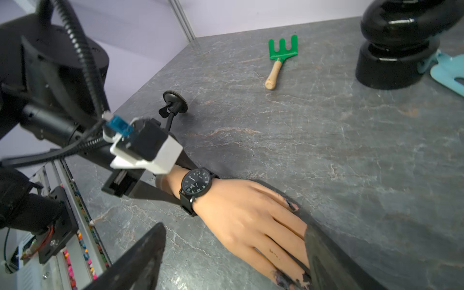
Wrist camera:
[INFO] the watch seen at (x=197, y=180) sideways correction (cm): 5.0 to the left
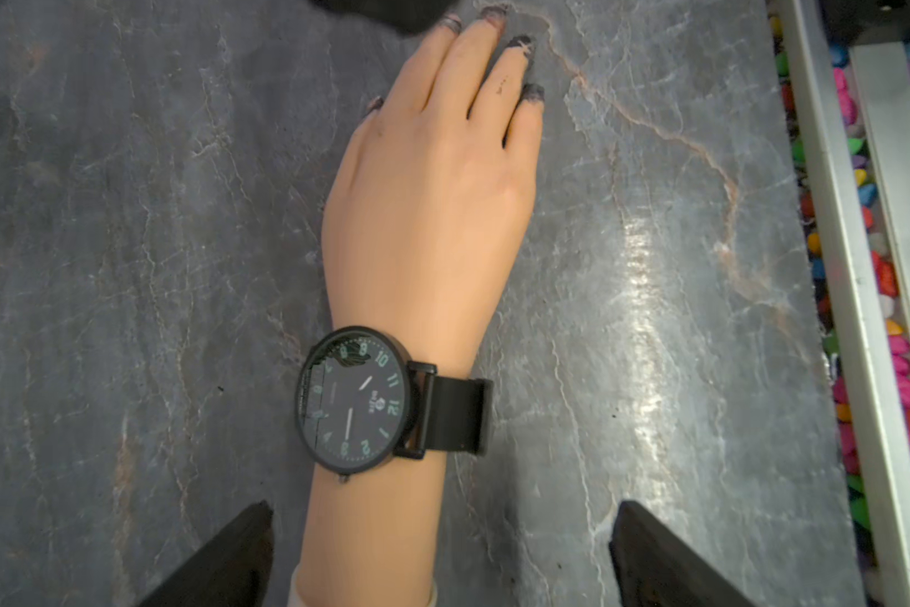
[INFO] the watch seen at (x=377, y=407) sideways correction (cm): 1.8 to the left
